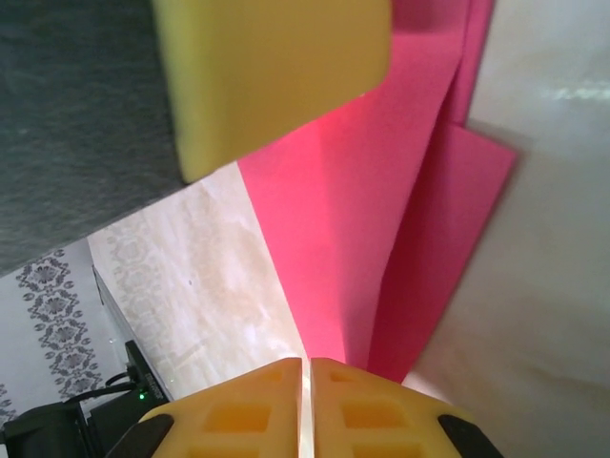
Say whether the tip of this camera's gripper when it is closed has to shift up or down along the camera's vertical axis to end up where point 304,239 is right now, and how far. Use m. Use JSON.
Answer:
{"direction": "up", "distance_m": 0.033}

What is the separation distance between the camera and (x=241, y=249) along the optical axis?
6.05 inches

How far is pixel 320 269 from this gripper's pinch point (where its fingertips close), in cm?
3.1

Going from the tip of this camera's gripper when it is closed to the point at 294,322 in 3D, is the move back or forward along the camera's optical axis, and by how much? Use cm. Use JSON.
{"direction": "forward", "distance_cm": 4.3}

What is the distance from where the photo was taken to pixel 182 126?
0.138ft

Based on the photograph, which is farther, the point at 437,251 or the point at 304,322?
the point at 304,322

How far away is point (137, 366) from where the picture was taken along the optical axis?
430 millimetres

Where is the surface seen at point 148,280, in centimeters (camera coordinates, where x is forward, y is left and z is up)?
(30.8, 12.9, -3.9)

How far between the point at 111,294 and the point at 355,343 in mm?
487

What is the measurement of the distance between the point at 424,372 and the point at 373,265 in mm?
28

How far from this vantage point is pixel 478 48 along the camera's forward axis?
6.1cm

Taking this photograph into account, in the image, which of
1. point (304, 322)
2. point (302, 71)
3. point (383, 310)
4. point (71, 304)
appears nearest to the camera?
point (302, 71)

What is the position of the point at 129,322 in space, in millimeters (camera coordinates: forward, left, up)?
(456, 216, -110)

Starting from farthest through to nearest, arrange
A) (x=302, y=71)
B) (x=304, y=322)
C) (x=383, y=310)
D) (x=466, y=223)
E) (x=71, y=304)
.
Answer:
(x=71, y=304)
(x=304, y=322)
(x=383, y=310)
(x=466, y=223)
(x=302, y=71)

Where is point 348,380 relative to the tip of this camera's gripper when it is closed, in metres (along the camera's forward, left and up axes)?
(-0.016, -0.008, 0.005)

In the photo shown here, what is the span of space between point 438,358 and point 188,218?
14.7 cm

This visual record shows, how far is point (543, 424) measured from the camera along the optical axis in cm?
6.8

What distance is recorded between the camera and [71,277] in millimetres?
607

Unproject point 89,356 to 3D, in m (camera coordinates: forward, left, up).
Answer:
(0.666, 0.388, -0.221)

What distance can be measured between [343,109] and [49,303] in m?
0.68

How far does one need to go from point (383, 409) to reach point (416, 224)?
0.04 meters

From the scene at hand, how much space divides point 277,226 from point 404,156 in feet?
0.18

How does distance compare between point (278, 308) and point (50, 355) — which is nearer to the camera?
point (278, 308)

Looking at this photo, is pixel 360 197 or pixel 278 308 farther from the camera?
pixel 278 308

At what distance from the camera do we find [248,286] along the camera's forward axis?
0.16 metres

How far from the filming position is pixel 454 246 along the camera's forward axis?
0.243 feet

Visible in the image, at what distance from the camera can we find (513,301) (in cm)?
6.7
